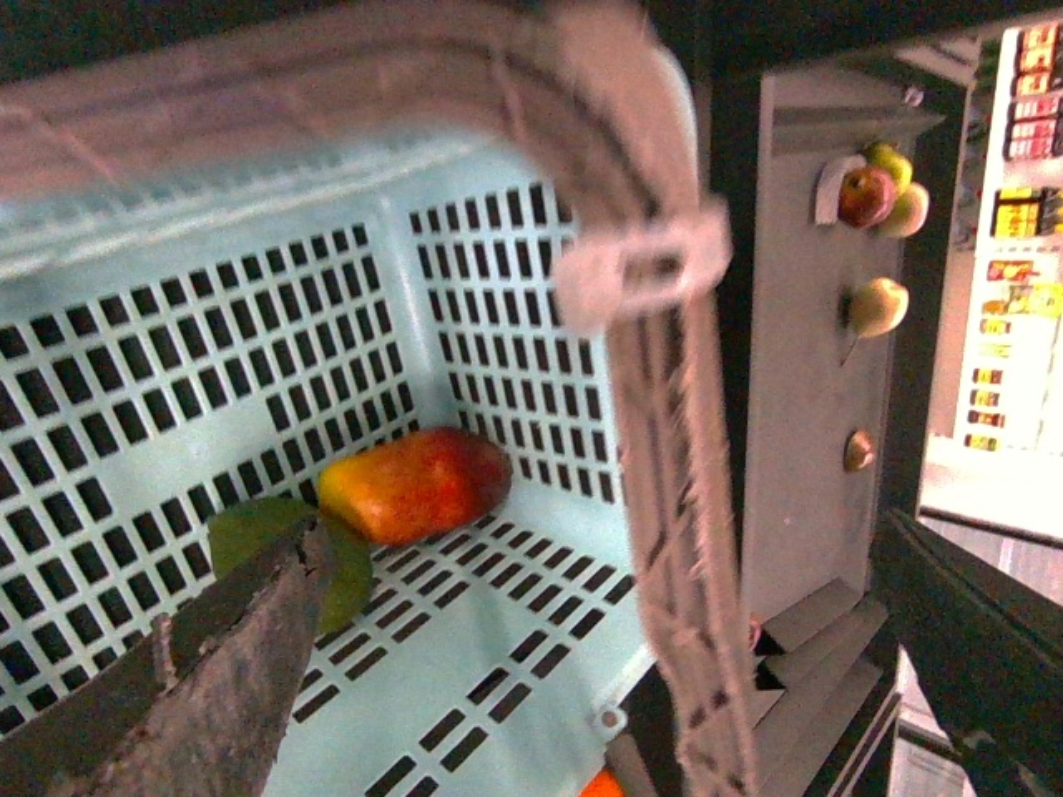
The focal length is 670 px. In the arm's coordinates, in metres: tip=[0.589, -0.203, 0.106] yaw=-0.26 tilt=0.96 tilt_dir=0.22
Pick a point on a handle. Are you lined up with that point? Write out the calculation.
Handle: pixel (665, 500)
Going straight down, the gripper lands at: (9, 379)
Gap right in the picture: about 0.006 m
Gap up in the picture: about 0.005 m (measured in the arm's xy plane; from this camera angle, the point appears below the landing spot)
Picture right, in the arm's axes = (cos(yaw), sin(yaw)) = (cos(-0.26), sin(-0.26)) = (0.966, -0.257)
Picture up, in the arm's axes = (-sin(yaw), cos(yaw)) = (0.257, 0.966)
Move = gap right * picture right + gap up * picture up = 0.006 * (0.966, -0.257) + 0.005 * (0.257, 0.966) = (0.007, 0.003) m
New position = tip + move = (0.589, -0.203) + (0.007, 0.003) = (0.596, -0.200) m
Length of the move = sqrt(0.007^2 + 0.003^2) = 0.008 m
Lined up (within 0.02 m)? 0.008 < 0.02, so yes
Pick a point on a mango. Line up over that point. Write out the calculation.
Mango: pixel (417, 485)
Going straight down, the gripper lands at: (9, 379)
Gap right in the picture: about 0.165 m
Gap up in the picture: about -0.064 m
Picture right, in the arm's axes = (cos(yaw), sin(yaw)) = (cos(-0.26), sin(-0.26)) = (0.966, -0.257)
Picture up, in the arm's axes = (-sin(yaw), cos(yaw)) = (0.257, 0.966)
Move = gap right * picture right + gap up * picture up = 0.165 * (0.966, -0.257) + (-0.064) * (0.257, 0.966) = (0.143, -0.104) m
New position = tip + move = (0.589, -0.203) + (0.143, -0.104) = (0.732, -0.307) m
Length of the move = sqrt(0.143^2 + (-0.104)^2) = 0.177 m
Lined up before the move (within 0.02 m)? 0.177 >= 0.02, so no
